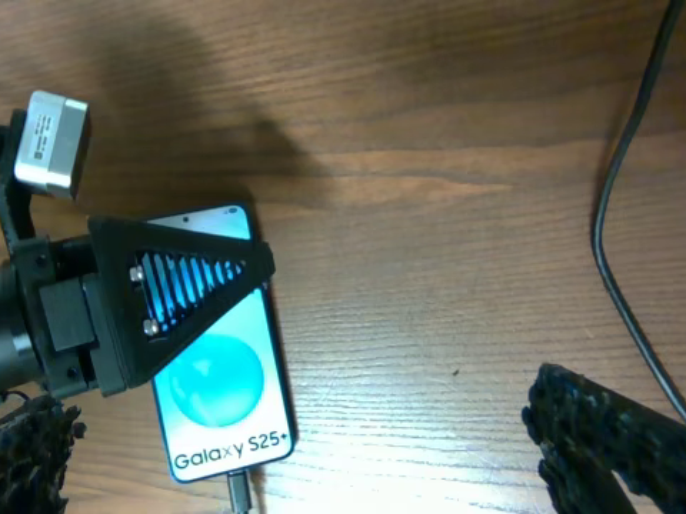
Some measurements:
In the pointing direction, the distance still to close between the jaws and the phone at pixel (219, 386) is 6 inches.
With respect to the fingers, the phone at pixel (219, 386) is located on the left.
